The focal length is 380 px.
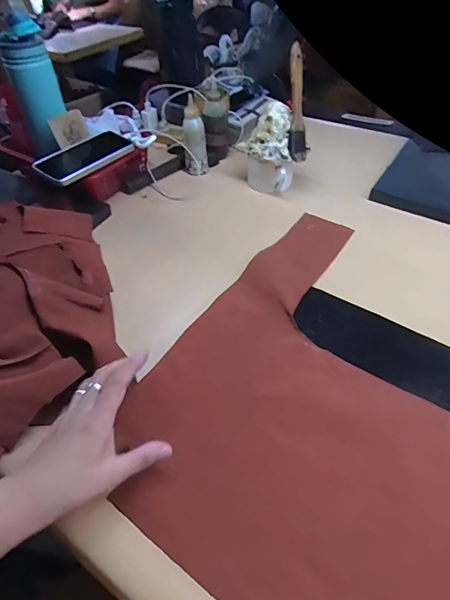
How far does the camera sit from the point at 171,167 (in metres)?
0.742

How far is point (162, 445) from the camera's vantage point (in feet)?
1.195

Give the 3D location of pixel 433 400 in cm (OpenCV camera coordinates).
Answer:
(22.8, 11.0, 41.7)

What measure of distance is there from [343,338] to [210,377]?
18.1 cm

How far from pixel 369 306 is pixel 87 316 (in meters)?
0.372

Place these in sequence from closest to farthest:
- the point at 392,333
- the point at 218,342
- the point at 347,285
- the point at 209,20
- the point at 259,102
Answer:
the point at 218,342, the point at 392,333, the point at 347,285, the point at 259,102, the point at 209,20

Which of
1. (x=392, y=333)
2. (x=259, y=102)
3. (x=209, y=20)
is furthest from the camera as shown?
(x=209, y=20)

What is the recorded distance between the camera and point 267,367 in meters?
0.437

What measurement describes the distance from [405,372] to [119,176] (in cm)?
55.8

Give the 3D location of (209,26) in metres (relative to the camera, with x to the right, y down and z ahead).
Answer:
(-0.080, -1.451, 2.005)

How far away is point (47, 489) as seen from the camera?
0.317 meters

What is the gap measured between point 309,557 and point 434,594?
0.326 ft

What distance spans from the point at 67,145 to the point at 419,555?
0.704 m

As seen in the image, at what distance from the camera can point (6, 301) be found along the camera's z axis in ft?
1.540

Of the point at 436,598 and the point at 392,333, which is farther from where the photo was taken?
the point at 392,333

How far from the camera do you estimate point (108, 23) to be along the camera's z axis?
1.709 meters

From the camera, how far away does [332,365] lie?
449mm

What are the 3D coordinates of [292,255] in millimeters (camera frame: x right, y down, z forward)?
(102, -67, 572)

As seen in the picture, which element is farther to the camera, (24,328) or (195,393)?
(24,328)

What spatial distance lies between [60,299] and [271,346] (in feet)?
0.883

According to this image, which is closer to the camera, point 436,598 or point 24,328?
point 436,598

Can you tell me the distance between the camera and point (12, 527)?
306mm

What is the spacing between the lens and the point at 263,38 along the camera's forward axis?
988mm
